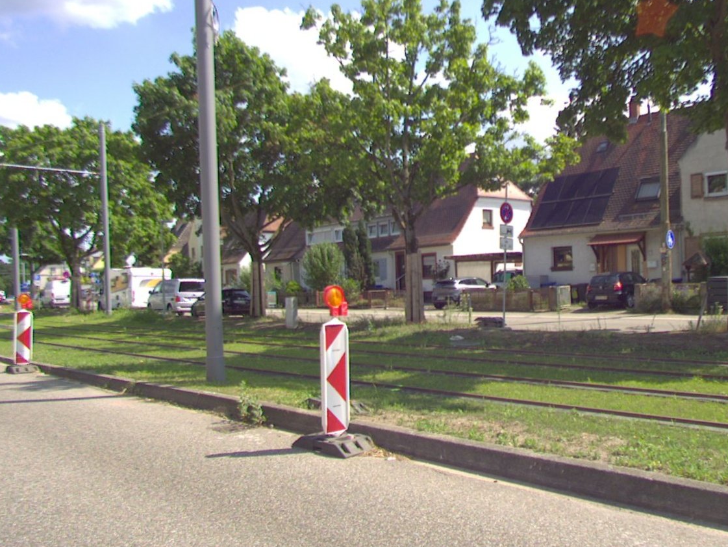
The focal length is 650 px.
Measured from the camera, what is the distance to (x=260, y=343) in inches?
776

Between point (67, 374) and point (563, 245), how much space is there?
79.9 feet

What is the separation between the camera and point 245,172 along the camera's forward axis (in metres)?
33.1

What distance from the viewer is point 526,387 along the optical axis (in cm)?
930

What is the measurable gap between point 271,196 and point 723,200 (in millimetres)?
18399

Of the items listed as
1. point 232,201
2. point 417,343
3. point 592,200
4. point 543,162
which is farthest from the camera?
point 592,200

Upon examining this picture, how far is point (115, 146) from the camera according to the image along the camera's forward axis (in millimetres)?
45754

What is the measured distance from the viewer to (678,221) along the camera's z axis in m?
26.8

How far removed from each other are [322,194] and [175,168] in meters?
5.72

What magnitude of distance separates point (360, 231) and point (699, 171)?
2100 centimetres

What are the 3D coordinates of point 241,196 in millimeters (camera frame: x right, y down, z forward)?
(-5939, -3685, 33330)

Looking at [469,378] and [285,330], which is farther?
[285,330]

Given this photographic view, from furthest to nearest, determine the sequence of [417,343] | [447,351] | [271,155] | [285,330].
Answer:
[271,155]
[285,330]
[417,343]
[447,351]

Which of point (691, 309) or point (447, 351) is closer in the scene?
point (447, 351)

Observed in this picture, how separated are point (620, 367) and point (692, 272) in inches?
733

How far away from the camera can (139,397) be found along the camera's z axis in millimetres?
10103

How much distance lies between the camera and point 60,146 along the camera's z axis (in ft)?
146

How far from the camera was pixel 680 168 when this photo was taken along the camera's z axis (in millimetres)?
28827

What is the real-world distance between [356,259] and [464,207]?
740 cm

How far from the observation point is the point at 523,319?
970 inches

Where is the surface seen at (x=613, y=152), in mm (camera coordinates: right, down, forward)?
(13153, -6219, 32859)

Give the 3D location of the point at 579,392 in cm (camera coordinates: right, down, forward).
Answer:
(295, 158, 854)

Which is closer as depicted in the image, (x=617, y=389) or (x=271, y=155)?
(x=617, y=389)
